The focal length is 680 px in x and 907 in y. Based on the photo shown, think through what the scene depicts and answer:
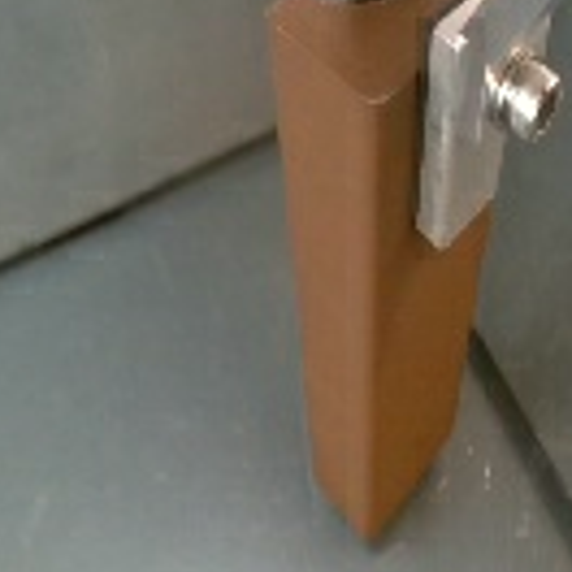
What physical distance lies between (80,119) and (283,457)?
146 mm

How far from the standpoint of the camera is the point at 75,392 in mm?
287

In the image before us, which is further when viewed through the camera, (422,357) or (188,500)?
(188,500)

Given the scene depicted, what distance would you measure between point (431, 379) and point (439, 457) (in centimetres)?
5.5

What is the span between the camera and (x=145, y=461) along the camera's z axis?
10.64 inches

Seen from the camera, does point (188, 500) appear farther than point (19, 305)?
No

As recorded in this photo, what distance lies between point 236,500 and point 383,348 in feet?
0.351

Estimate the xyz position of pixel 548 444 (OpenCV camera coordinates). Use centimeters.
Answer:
(9.7, 4.4, 24.0)

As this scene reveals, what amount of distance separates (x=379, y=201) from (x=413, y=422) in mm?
93

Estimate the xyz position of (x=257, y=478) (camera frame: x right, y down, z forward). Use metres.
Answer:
(-0.010, 0.055, 0.262)

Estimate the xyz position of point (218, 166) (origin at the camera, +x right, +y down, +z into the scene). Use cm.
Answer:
(-3.1, -4.3, 33.5)

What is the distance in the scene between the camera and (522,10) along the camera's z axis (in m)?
0.110

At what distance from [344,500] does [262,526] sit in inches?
1.36

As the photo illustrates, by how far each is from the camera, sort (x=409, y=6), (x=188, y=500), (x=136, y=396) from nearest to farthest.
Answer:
(x=409, y=6) < (x=188, y=500) < (x=136, y=396)

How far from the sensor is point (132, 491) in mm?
265

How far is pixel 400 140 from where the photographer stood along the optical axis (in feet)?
0.429

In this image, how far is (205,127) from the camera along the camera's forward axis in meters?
0.327

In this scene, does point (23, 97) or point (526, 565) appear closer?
point (526, 565)

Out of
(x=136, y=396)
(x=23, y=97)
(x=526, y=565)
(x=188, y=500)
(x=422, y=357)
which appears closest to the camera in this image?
(x=422, y=357)

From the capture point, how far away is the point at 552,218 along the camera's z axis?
0.818ft

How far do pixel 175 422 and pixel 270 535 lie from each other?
0.053m

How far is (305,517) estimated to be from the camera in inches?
9.94

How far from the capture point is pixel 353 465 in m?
0.215
